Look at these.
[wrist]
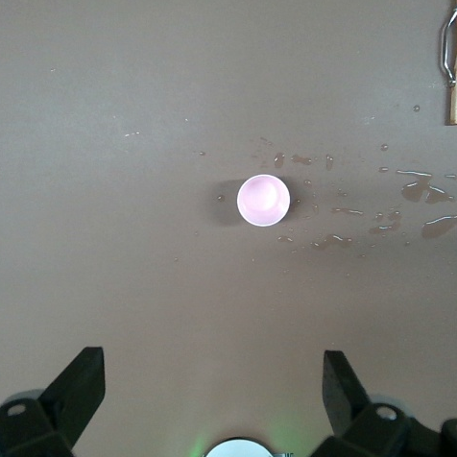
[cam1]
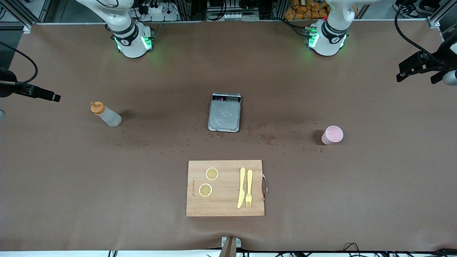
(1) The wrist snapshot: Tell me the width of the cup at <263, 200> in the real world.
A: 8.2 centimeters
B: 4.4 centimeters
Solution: A
